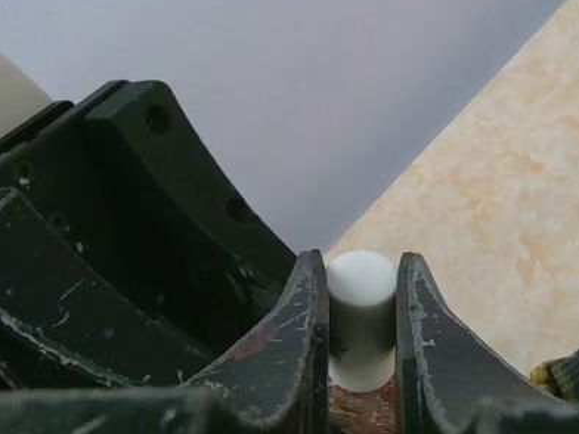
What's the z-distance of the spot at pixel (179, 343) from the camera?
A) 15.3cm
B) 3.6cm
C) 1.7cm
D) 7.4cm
A

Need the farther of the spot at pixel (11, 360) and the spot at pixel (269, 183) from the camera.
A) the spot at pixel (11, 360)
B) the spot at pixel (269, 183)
B

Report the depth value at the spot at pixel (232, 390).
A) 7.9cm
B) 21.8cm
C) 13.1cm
A

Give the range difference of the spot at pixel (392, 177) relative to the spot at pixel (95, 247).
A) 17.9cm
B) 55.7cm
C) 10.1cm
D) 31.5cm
B

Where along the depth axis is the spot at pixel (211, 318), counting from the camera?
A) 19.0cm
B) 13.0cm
A

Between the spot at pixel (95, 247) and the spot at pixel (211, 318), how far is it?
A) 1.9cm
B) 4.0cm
B

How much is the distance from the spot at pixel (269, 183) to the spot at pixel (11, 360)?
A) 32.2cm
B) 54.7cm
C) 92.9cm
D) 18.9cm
B

